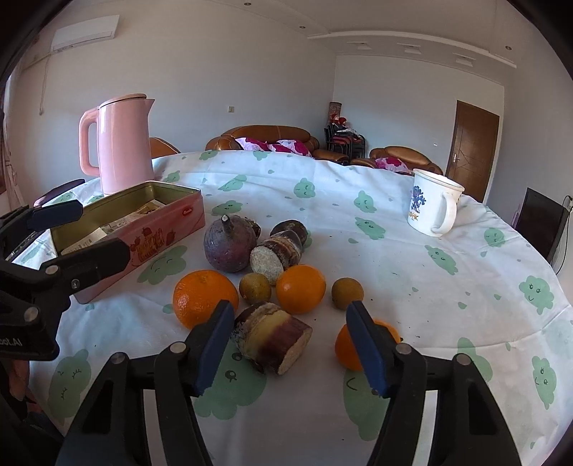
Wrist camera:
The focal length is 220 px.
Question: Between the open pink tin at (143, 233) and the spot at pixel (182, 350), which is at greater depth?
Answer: My answer is the open pink tin at (143, 233).

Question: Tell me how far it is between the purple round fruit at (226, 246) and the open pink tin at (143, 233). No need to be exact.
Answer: ~10cm

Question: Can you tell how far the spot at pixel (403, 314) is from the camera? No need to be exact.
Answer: I'd estimate 17cm.

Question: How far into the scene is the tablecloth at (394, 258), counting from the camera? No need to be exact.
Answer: Roughly 24cm from the viewpoint.

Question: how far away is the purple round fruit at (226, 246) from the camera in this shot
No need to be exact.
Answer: The depth is 18cm.

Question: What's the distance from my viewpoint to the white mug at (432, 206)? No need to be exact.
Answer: Looks like 29cm.

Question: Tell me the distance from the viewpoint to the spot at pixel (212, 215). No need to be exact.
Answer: Depth: 31cm.

